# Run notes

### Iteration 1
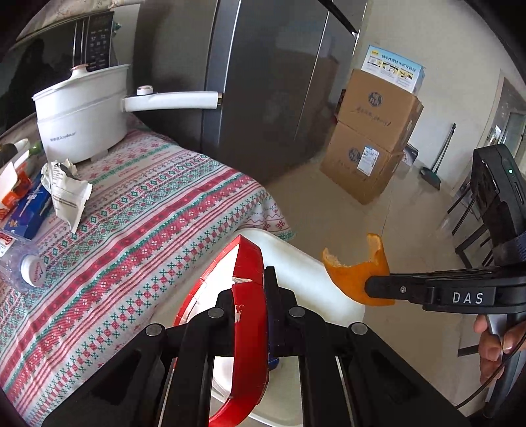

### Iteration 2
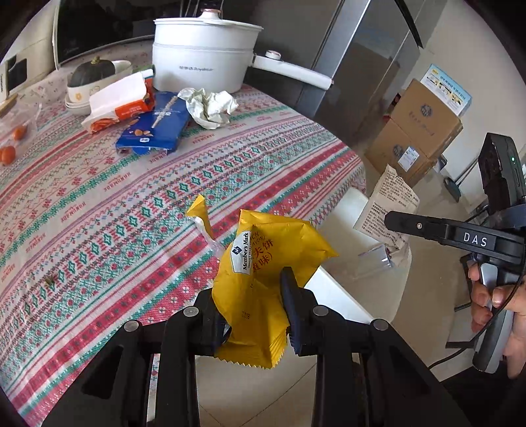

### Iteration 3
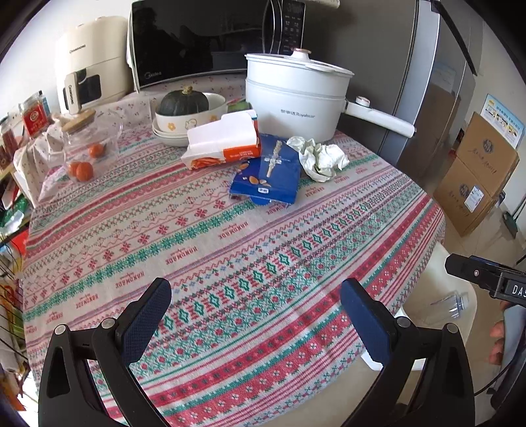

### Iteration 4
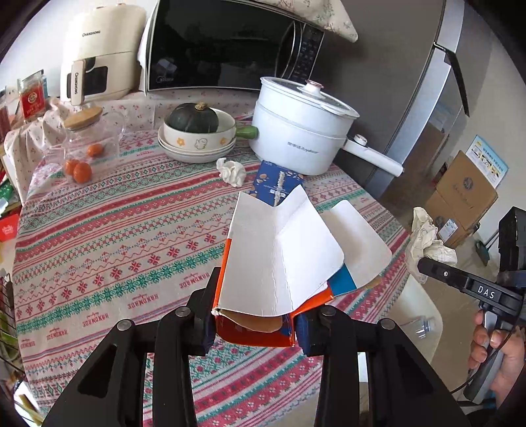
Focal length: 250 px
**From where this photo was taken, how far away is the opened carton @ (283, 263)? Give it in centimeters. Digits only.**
9.6

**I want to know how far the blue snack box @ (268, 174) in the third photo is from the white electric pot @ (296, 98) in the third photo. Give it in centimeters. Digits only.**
16.5

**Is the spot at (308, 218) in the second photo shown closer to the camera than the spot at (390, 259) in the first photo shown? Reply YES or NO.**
YES.

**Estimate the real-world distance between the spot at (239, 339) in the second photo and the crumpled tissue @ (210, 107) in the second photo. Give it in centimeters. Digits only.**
29.8

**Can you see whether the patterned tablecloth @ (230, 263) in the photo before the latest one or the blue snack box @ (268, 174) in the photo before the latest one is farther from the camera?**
blue snack box

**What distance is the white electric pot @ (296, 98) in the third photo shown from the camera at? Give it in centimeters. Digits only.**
31.1

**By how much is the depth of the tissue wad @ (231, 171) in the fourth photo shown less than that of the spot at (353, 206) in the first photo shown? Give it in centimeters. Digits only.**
53.0

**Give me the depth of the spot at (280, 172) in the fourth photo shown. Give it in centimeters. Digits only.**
39.0

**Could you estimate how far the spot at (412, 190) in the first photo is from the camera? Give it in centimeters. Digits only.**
128.0

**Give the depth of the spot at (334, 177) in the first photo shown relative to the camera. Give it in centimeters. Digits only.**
99.2

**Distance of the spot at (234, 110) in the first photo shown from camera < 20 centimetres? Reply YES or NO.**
NO.

